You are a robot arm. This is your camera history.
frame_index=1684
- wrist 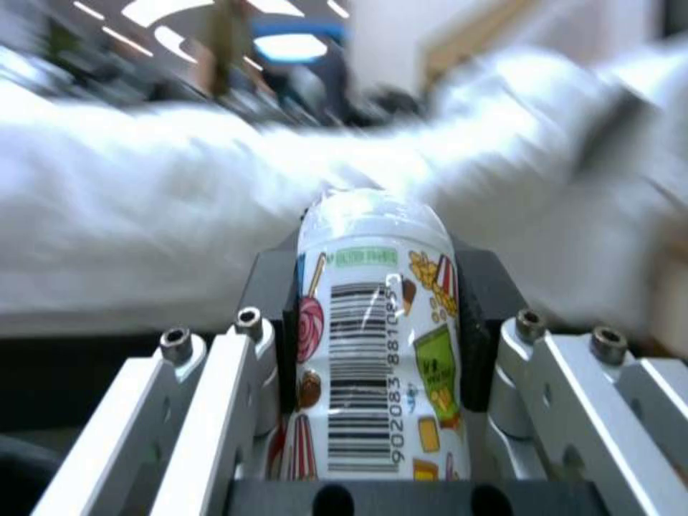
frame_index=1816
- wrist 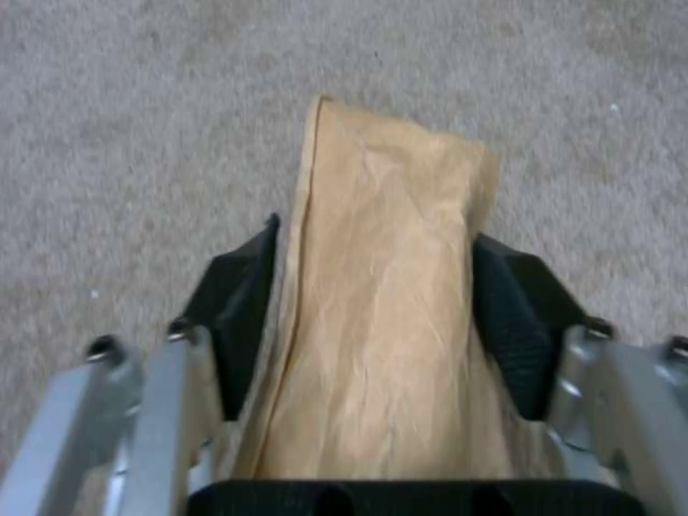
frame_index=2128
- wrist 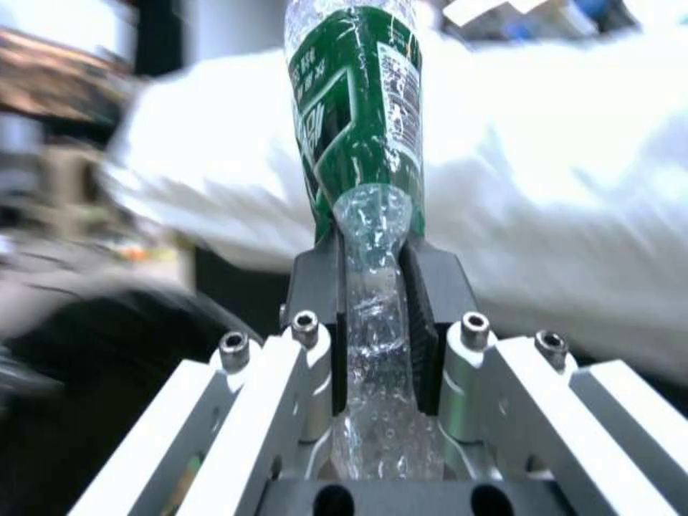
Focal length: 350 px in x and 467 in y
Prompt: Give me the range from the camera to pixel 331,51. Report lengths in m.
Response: It's 0.127 m away.

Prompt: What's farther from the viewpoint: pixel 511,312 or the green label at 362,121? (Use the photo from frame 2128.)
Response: Pixel 511,312 is further.

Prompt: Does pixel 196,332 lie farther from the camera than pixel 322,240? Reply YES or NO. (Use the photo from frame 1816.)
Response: NO

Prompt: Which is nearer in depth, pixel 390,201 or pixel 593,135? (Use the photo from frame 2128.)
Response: It's pixel 390,201.

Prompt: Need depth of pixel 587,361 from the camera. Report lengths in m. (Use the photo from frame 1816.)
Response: Roughly 0.078 m.

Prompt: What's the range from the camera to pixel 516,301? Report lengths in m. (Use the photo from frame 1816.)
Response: The camera is 0.095 m from pixel 516,301.

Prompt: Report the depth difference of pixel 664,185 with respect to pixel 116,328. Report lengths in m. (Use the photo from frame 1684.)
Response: 0.193 m more distance.

